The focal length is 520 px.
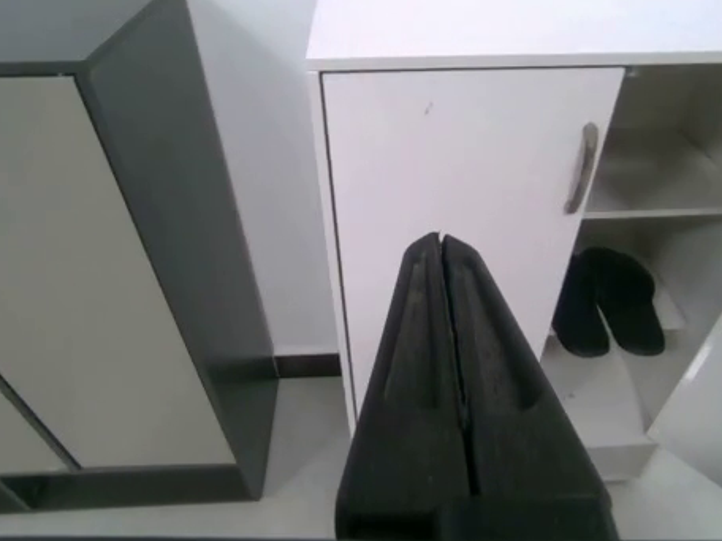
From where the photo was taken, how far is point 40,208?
469 millimetres

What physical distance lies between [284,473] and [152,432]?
270mm

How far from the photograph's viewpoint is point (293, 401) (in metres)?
1.001

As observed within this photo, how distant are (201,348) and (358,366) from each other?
7.37 inches

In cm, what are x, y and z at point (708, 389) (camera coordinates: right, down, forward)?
(45.4, 15.6, 63.8)

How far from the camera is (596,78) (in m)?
0.388

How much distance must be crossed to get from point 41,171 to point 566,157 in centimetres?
43.9

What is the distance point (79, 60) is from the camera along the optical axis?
391 mm

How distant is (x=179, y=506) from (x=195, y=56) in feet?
2.267

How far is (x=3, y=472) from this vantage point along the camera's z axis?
775 mm

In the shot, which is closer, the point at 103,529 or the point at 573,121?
the point at 573,121

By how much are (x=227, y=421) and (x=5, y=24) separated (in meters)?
0.498

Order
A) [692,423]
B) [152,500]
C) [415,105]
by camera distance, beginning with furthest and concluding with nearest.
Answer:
[152,500] > [692,423] > [415,105]

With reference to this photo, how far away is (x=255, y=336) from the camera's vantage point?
88.0 centimetres

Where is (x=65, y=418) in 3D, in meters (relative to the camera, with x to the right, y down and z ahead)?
(-0.376, 0.189, 0.686)

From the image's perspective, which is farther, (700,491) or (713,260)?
(700,491)

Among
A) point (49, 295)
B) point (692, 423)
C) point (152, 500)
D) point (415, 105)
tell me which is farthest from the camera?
point (152, 500)

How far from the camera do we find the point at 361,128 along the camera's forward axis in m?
0.417

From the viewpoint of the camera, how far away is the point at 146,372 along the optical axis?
623 millimetres

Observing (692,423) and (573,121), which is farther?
(692,423)

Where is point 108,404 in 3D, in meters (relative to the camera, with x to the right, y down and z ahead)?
(-0.313, 0.167, 0.666)

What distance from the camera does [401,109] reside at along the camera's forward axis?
406 mm

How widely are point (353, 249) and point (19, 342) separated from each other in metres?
0.386
